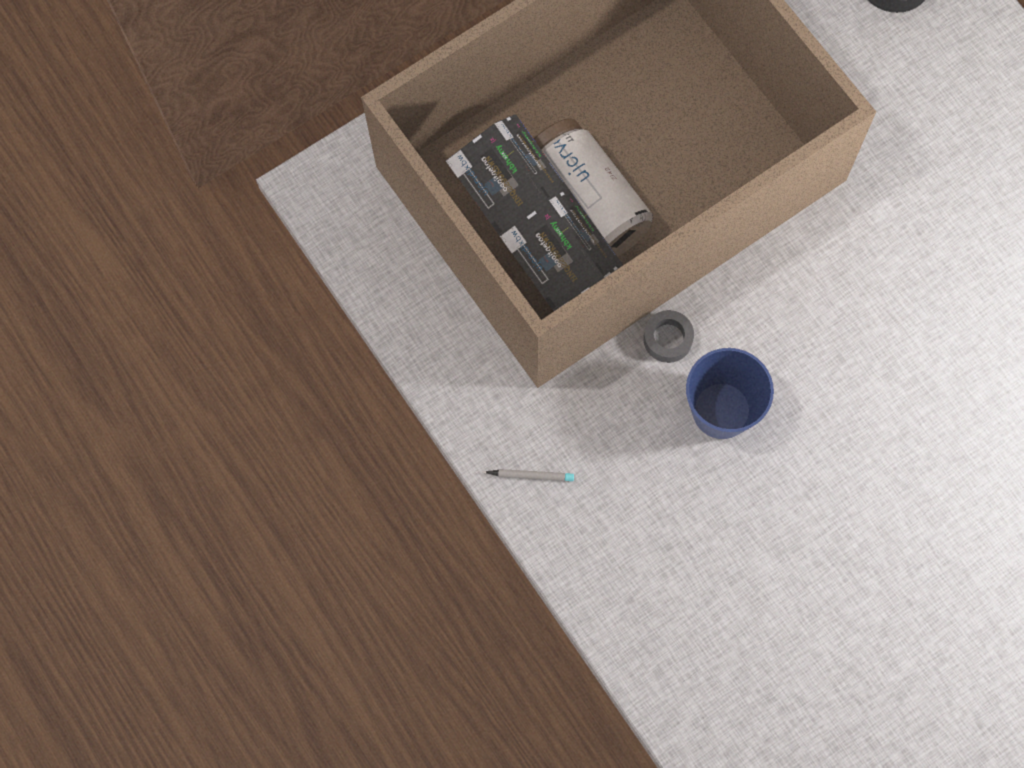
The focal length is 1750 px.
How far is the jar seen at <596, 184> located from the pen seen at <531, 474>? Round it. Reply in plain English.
Close to 30 cm.
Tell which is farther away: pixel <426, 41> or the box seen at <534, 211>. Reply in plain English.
Pixel <426, 41> is the farther one.
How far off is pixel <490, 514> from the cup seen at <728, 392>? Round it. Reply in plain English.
It comes to 27 cm.
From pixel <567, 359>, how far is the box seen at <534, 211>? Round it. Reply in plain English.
roughly 16 cm
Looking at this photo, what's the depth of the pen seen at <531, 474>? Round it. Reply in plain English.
That's 176 cm.
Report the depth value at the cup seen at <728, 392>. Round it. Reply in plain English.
Maybe 179 cm.
